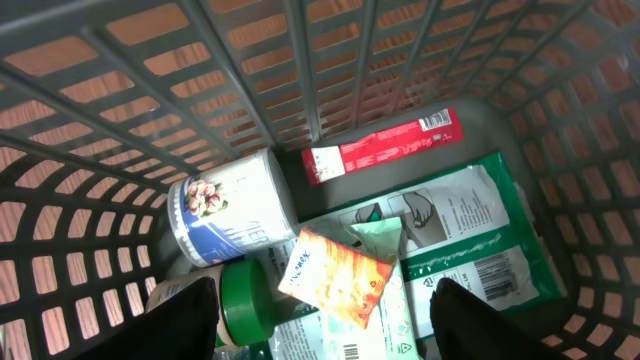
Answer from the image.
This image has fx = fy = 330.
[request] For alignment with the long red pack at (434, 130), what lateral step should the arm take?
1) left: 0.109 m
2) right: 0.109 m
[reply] 2) right: 0.109 m
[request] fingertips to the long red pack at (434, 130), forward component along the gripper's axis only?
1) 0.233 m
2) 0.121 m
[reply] 1) 0.233 m
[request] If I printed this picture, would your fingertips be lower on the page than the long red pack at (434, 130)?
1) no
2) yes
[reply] 2) yes
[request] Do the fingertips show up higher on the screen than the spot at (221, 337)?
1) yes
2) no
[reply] 1) yes
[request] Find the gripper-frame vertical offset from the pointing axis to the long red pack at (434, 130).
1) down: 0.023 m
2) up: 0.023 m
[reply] 1) down: 0.023 m
